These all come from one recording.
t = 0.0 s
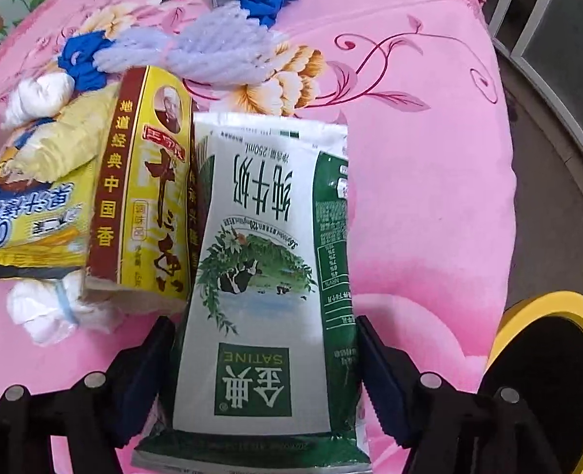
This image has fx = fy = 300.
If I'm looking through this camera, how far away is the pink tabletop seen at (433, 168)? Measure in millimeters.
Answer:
Approx. 163 millimetres
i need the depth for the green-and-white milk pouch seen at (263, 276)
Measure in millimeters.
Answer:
Approx. 108 millimetres
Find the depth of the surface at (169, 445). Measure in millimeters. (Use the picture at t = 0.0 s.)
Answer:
Approx. 73 millimetres
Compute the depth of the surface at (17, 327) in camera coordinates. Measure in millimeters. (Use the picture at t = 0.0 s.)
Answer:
Approx. 131 millimetres
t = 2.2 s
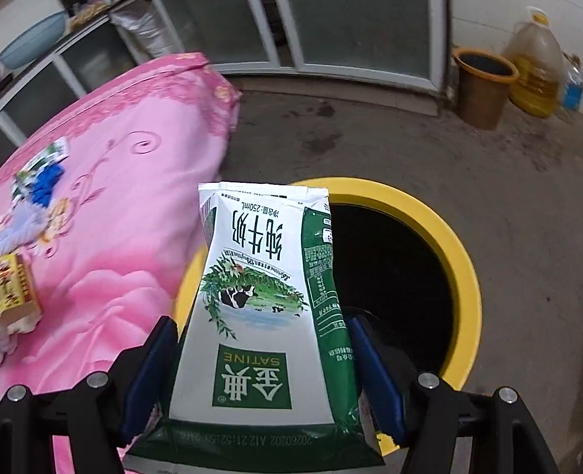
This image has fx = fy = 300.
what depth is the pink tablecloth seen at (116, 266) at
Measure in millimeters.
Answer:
Approx. 250 millimetres
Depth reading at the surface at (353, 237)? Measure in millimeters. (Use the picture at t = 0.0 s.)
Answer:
Approx. 151 millimetres
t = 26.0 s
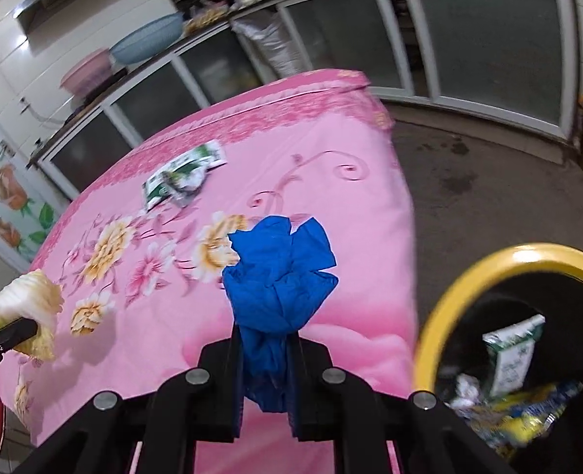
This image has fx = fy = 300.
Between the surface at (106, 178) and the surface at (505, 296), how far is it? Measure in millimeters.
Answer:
Approx. 902 millimetres
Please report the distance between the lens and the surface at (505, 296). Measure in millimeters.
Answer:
Approx. 266 millimetres
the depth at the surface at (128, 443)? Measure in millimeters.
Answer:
Approx. 56 millimetres
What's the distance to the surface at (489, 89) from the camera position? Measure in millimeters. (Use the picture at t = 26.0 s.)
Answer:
Approx. 842 millimetres
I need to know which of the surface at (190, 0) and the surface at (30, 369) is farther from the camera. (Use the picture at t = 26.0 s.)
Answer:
The surface at (190, 0)
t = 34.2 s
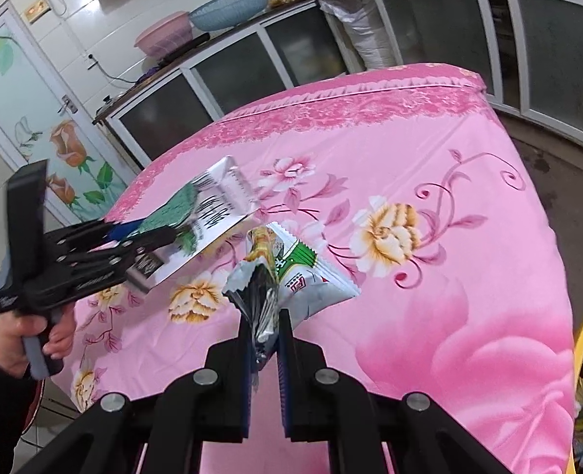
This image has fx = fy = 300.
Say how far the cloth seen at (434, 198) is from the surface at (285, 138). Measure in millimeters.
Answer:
Approx. 310 millimetres
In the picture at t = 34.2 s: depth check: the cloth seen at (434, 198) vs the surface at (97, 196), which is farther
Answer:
The surface at (97, 196)
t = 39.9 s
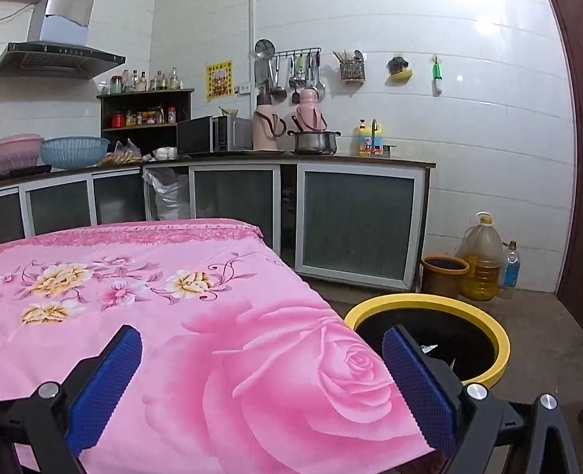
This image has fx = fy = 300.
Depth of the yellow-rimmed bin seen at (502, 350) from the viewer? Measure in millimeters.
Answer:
Approx. 332 millimetres
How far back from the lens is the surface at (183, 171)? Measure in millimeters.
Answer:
Approx. 1869 millimetres
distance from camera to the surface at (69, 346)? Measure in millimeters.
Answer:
Approx. 244 millimetres
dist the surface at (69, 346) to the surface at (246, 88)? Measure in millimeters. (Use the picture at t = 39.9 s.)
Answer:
Approx. 2202 millimetres
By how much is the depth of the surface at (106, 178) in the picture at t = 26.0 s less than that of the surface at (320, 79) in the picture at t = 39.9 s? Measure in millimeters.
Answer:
1141 millimetres
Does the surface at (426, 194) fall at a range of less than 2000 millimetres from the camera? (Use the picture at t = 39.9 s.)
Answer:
Yes
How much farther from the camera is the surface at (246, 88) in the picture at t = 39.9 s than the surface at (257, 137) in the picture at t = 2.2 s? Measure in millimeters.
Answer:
870 millimetres
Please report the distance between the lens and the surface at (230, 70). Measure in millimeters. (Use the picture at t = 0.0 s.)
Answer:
Approx. 161 millimetres
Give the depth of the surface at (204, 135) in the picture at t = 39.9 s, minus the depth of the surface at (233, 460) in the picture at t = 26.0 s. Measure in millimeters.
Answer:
1659 millimetres
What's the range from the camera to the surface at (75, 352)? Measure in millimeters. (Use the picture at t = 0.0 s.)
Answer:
Approx. 129 millimetres
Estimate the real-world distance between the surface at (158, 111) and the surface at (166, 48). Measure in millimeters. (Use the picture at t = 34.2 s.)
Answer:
Approx. 373 millimetres
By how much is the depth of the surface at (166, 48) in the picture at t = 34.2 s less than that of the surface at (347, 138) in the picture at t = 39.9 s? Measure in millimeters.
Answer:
618 millimetres
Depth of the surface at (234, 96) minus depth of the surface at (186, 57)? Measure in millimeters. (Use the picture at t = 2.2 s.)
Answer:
Approx. 169 millimetres
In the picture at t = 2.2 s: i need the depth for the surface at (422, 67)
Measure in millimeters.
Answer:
Approx. 894 millimetres
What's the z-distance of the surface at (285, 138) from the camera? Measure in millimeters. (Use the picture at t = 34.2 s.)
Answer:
Approx. 529 millimetres
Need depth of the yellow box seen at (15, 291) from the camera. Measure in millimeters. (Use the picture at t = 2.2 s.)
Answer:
Approx. 217 millimetres
